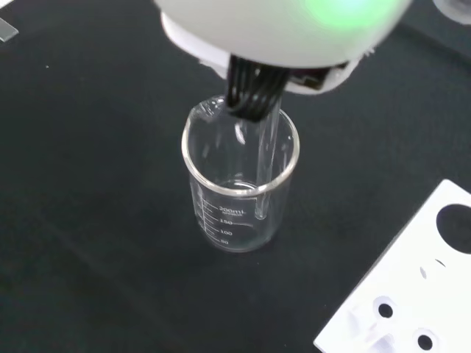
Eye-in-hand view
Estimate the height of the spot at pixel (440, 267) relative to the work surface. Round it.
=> 8 centimeters
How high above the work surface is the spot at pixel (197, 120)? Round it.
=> 9 centimeters
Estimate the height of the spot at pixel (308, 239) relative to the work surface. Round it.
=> 0 centimeters
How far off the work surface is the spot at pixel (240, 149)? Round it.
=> 5 centimeters
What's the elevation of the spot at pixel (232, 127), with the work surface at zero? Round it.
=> 7 centimeters
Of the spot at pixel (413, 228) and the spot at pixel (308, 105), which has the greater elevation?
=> the spot at pixel (413, 228)
